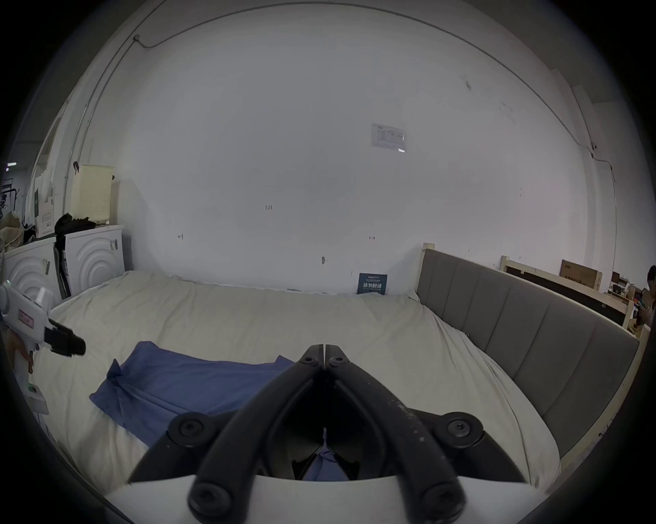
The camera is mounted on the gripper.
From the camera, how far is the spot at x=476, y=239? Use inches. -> The depth is 44.2 in.
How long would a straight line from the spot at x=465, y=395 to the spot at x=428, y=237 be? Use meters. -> Just about 0.962 m.
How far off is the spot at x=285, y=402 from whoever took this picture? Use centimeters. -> Its depth is about 5.8 cm.
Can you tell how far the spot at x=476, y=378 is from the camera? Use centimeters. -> The camera is 37.5 cm from the spot at x=476, y=378.
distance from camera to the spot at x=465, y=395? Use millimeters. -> About 336 mm from the camera.
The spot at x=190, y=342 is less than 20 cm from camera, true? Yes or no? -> no
